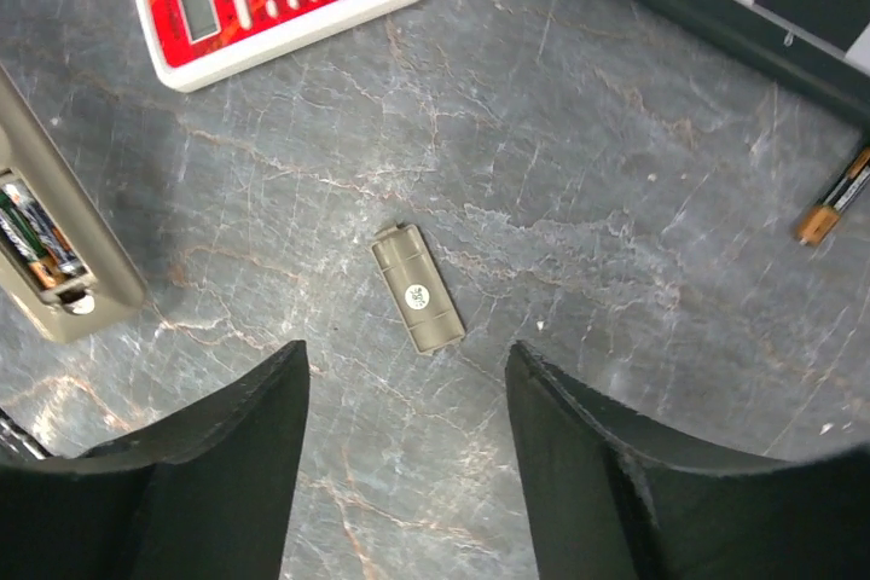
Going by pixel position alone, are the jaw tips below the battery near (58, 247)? Yes.
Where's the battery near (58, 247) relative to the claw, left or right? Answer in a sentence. To grasp the battery near (58, 247), the jaws have to slide left.
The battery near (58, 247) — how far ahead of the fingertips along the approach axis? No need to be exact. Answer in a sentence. Along where the gripper points, the separation between its tips and the battery near (58, 247) is 7 cm.
